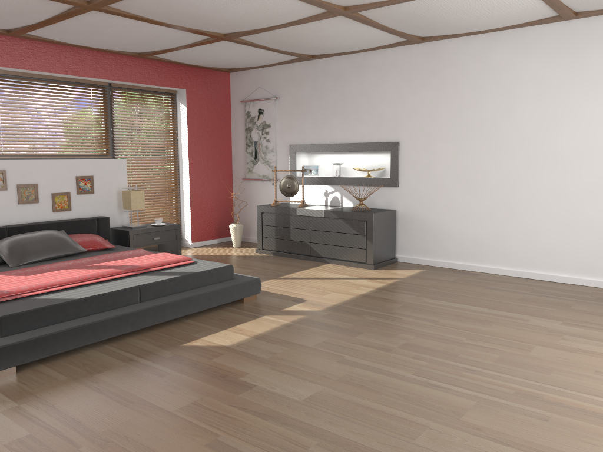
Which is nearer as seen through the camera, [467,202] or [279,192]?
[467,202]

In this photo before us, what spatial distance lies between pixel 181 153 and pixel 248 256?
5.77ft

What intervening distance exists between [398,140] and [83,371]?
414cm

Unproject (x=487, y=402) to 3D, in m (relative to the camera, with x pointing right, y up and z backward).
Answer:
(0.91, -0.86, -2.55)

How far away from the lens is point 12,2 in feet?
12.6

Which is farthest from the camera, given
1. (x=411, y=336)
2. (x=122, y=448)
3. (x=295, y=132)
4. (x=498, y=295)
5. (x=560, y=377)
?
(x=295, y=132)

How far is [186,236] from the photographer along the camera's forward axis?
7.14 meters

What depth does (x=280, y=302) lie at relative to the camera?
4.37 meters

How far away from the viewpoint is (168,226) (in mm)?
6117

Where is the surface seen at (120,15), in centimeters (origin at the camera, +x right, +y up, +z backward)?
(-148, 172, -426)

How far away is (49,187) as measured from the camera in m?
5.44

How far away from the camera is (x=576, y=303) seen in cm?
425

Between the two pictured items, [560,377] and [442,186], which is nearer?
[560,377]

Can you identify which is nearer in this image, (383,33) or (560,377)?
(560,377)

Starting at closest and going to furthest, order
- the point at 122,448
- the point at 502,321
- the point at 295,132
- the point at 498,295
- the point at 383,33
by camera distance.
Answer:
the point at 122,448, the point at 502,321, the point at 498,295, the point at 383,33, the point at 295,132

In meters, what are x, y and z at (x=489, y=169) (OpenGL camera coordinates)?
(1.90, 0.57, -5.29)

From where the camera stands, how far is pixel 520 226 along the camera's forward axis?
5.15 metres

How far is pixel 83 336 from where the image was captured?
3.22 meters

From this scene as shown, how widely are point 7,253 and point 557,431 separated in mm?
4277

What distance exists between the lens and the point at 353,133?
20.5 ft

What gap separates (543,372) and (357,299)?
1767 millimetres

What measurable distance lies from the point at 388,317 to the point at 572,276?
215 cm

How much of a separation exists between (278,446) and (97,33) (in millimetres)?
4097
